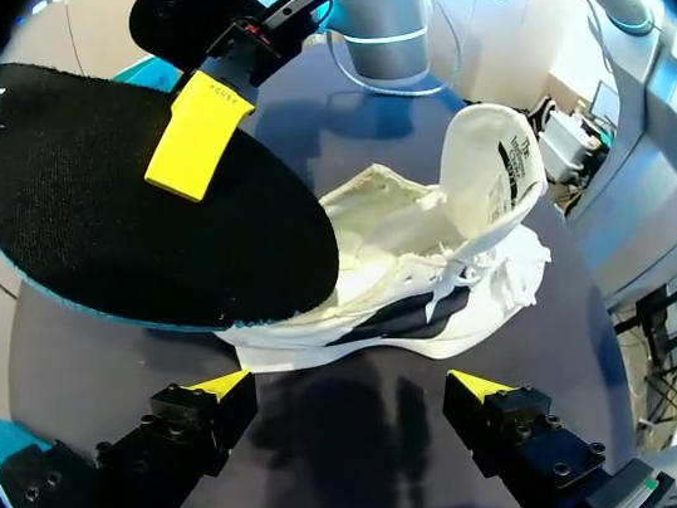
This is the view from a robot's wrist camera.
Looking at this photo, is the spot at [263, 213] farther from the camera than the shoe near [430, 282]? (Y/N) N
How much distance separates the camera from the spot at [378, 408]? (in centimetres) ~17.5 cm
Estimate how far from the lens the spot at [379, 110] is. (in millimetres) ~406 mm
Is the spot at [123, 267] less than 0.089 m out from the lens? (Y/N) Y
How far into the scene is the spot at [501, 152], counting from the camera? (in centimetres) ~9.7 cm
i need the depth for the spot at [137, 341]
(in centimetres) ~19.4 cm
